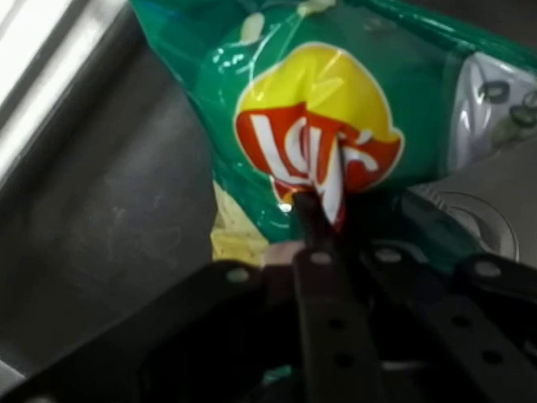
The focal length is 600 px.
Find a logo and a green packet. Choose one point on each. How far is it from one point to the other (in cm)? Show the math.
Logo: pixel (317, 135), depth ≈ 14.2 cm
Green packet: pixel (357, 94), depth ≈ 13.9 cm
Offset in the image plane ≈ 1.3 cm
Depth offset = 14.2 − 13.9 = 0.3 cm
Straight-line distance = √(offset in the image plane² + depth offset²) = √(1.3² + 0.3²) = 1.3 cm
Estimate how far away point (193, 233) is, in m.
0.452
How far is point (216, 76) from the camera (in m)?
0.153
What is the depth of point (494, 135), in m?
0.143
